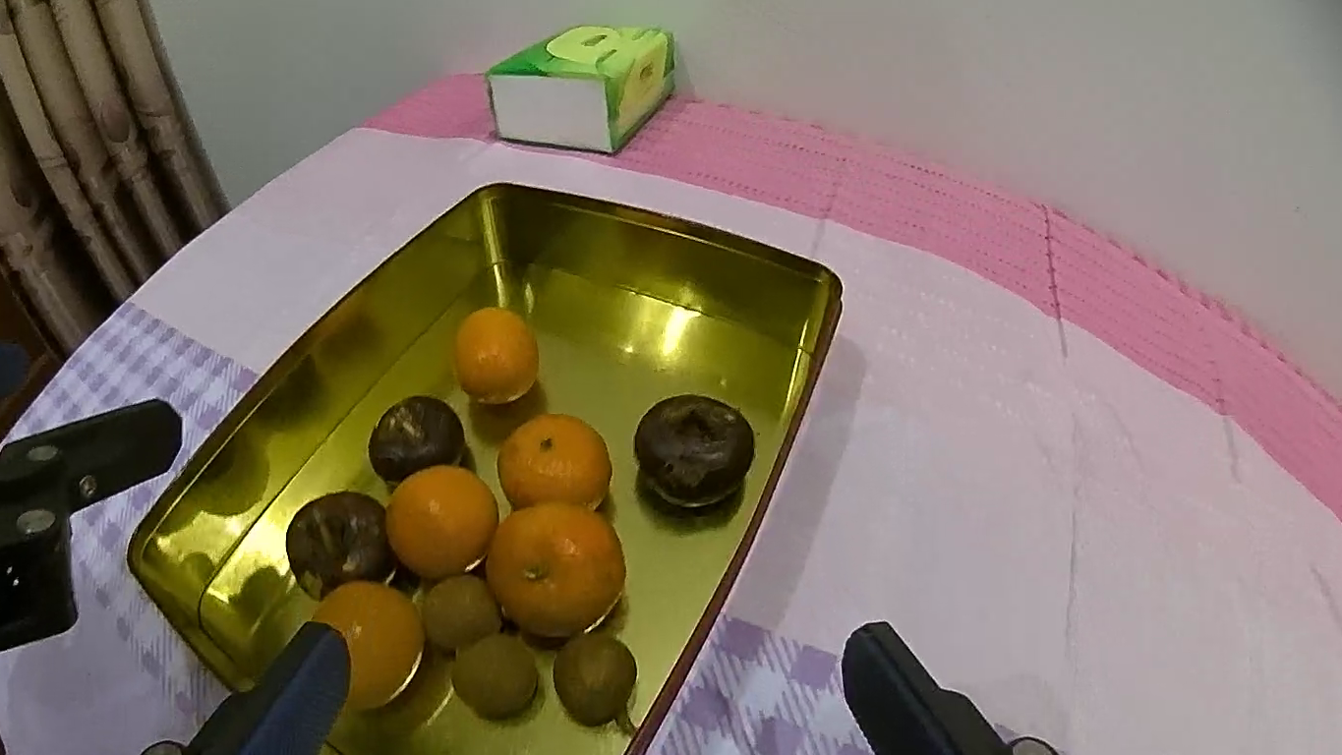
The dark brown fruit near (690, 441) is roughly 4.1 cm across.
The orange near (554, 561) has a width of 4.1 cm.
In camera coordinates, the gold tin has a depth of 27.6 cm.
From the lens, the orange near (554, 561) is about 16.8 cm away.
